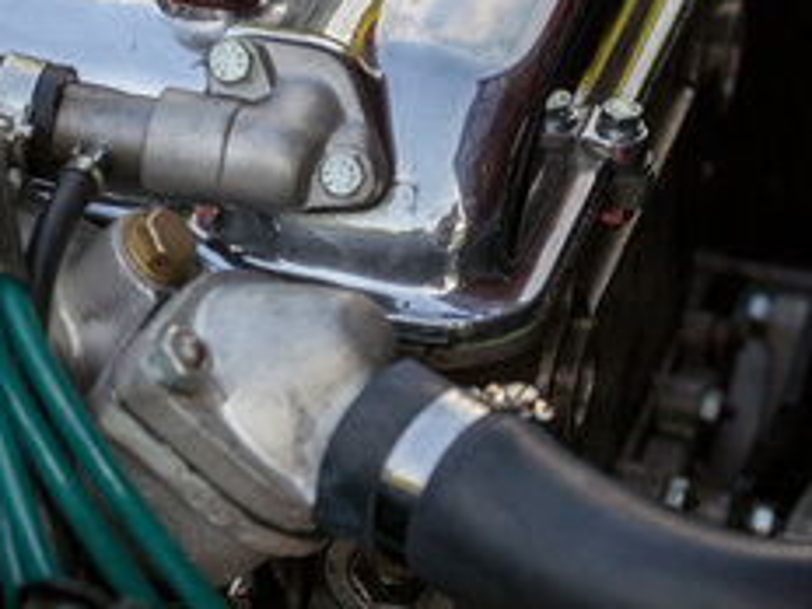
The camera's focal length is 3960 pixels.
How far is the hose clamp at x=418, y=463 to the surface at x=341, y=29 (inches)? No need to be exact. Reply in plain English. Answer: About 6 inches apart.
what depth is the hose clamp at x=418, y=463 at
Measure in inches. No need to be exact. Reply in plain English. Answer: The hose clamp at x=418, y=463 sits about 35 inches away.
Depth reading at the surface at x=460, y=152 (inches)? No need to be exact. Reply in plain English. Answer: 38 inches.
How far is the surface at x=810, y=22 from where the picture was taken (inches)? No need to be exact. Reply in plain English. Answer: Approximately 53 inches.
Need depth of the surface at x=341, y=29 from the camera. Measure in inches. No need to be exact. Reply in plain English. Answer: I'd say 39 inches.
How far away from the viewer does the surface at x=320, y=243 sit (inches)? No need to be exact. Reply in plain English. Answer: It's roughly 38 inches from the lens.
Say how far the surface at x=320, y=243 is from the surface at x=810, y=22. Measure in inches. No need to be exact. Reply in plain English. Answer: 17 inches or so.
